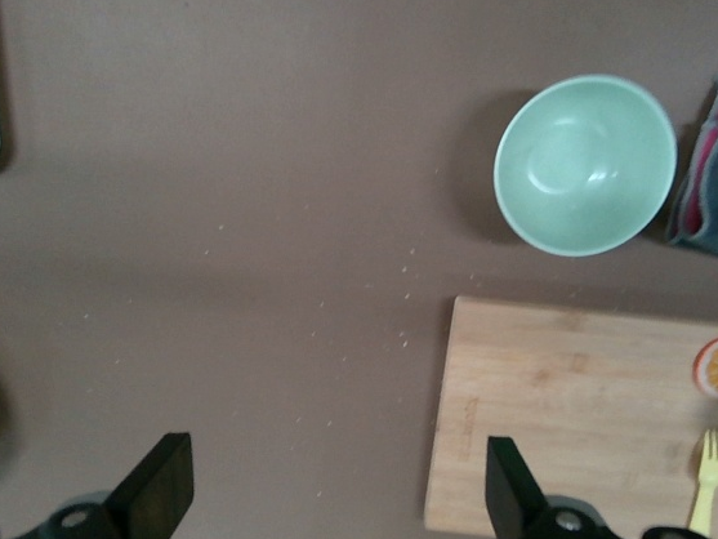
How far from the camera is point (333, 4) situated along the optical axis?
14.36 inches

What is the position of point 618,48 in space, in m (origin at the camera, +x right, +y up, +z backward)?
(0.189, 0.162, -0.354)

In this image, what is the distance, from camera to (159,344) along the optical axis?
0.464m

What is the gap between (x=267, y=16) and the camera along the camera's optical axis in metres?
0.372

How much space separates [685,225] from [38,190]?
0.521m

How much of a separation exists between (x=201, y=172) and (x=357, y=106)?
138 millimetres

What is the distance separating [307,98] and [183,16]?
0.110 metres

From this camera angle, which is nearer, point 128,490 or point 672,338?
point 128,490

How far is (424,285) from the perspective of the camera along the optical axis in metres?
0.422

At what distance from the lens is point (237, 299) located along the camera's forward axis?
0.443 metres

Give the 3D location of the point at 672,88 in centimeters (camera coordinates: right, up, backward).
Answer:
(23.2, 13.4, -35.8)

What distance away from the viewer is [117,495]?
0.117 metres

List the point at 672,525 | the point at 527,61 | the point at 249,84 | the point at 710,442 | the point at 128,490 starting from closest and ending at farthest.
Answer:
1. the point at 128,490
2. the point at 527,61
3. the point at 249,84
4. the point at 710,442
5. the point at 672,525

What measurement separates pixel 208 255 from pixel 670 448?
17.33 inches

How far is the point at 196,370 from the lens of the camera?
0.468 m

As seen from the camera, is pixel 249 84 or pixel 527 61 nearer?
pixel 527 61

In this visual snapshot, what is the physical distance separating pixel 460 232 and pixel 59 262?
352mm

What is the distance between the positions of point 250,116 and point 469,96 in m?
0.171

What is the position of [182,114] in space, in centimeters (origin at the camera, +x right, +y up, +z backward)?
(-14.0, 12.3, -39.9)

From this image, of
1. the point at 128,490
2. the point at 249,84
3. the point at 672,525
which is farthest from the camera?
the point at 672,525

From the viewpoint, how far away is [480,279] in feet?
1.364

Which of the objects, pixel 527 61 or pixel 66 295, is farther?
pixel 66 295

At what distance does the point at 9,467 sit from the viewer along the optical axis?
0.523 m
